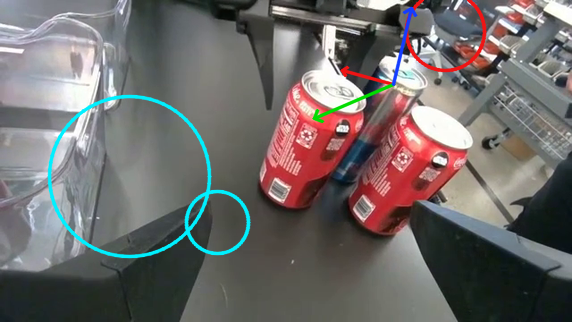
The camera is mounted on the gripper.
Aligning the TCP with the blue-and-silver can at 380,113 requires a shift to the right.
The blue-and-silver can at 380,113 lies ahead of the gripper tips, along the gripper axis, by 17.4 centimetres.
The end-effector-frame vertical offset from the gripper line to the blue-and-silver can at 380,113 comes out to 0.8 centimetres up.
